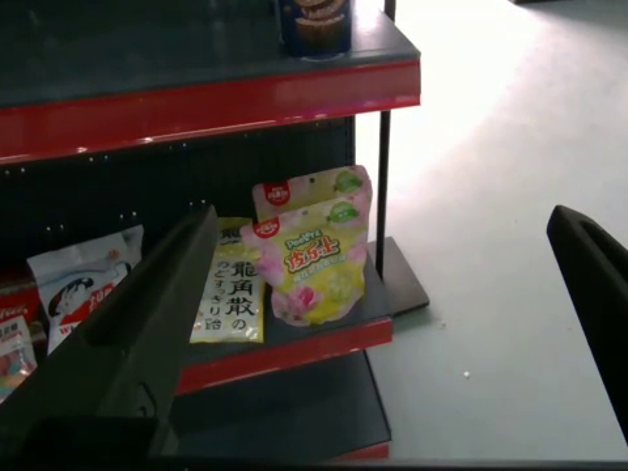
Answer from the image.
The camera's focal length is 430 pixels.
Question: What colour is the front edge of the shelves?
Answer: The front edge of the shelves is red.

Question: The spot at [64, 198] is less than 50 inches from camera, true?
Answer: yep

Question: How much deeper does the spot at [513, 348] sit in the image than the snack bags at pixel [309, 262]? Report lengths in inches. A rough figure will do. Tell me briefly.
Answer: Around 25 inches, I think.

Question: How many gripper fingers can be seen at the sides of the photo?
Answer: Two fingers

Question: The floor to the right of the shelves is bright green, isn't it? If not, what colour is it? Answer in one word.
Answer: Grey

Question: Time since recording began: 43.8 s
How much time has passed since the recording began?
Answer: 43.8 seconds have passed since the recording began.

